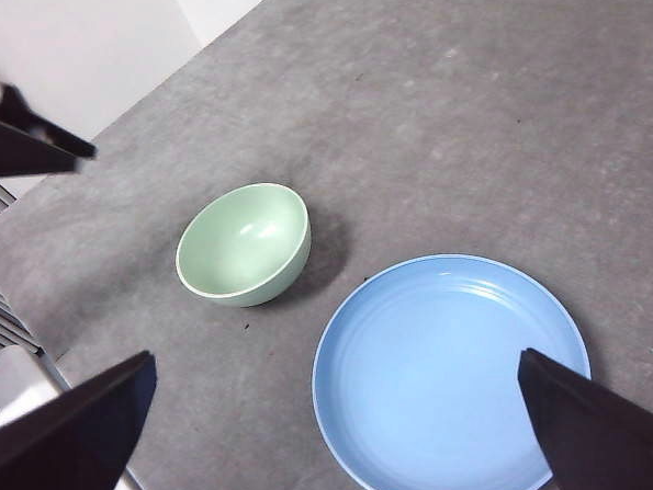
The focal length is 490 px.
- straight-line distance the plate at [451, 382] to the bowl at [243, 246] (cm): 26.0
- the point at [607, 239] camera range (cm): 40.6
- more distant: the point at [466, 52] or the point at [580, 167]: point at [466, 52]
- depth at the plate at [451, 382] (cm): 37.4
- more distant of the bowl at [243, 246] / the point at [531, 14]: point at [531, 14]
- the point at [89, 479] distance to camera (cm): 9.7
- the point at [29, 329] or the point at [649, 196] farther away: point at [29, 329]
